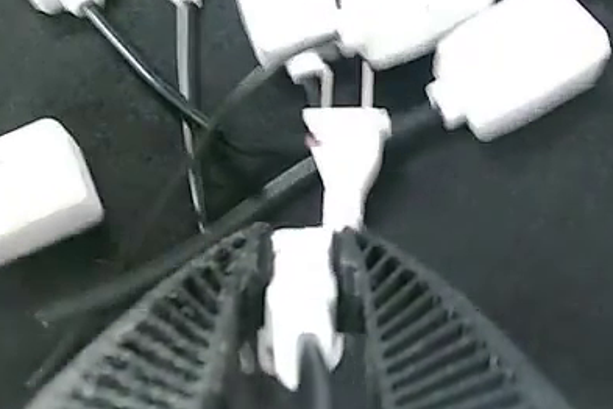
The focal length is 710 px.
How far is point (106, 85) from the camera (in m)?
0.233
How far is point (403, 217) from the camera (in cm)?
21.3
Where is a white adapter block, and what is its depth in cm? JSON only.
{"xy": [13, 195], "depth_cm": 19.5}
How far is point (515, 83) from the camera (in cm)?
21.3
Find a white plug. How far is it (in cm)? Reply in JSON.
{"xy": [535, 49], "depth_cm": 21.6}
